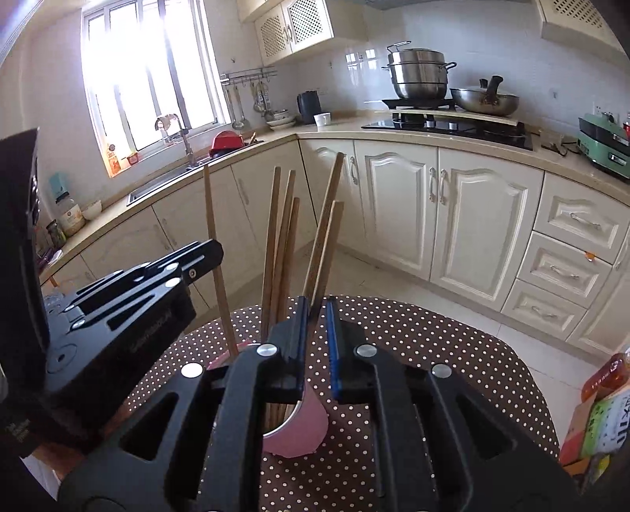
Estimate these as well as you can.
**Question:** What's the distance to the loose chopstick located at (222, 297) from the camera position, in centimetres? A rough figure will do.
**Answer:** About 14 centimetres.

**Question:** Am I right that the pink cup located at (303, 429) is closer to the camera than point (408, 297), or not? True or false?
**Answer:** True.

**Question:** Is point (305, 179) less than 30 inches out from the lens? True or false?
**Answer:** False.

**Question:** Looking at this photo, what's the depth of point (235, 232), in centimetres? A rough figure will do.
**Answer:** About 124 centimetres.

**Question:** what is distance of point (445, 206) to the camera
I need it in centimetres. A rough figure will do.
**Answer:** About 87 centimetres.

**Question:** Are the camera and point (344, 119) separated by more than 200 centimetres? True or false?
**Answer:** False.

